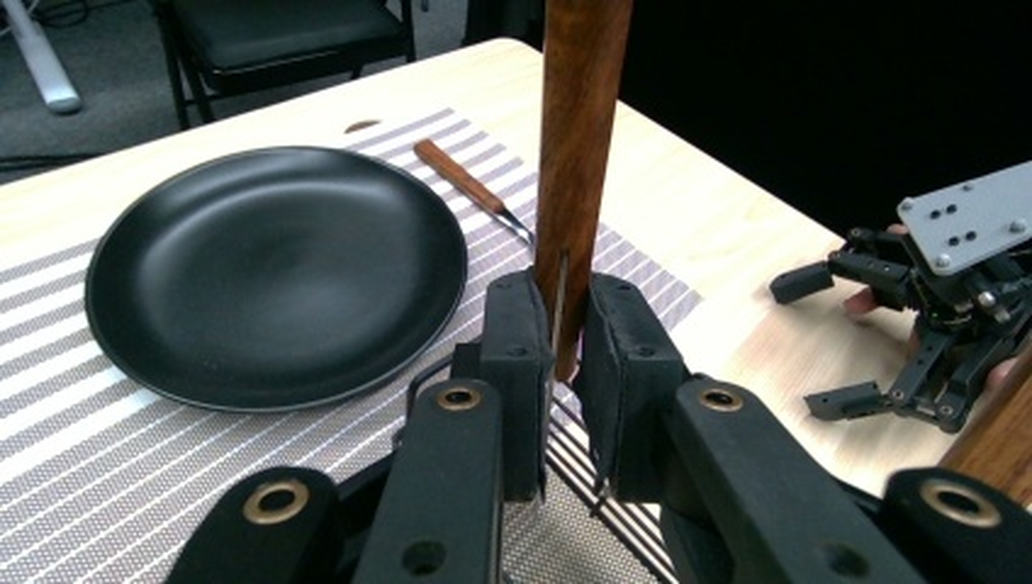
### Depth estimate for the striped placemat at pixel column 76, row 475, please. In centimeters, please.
24.6 centimeters

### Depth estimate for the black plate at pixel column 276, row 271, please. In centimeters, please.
33.0 centimeters

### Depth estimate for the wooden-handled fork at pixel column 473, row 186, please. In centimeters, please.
40.7 centimeters

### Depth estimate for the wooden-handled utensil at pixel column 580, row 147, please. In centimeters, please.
8.0 centimeters

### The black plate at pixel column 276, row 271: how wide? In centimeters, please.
20.7 centimeters

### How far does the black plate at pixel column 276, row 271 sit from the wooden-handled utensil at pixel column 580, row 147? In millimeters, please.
297 millimeters

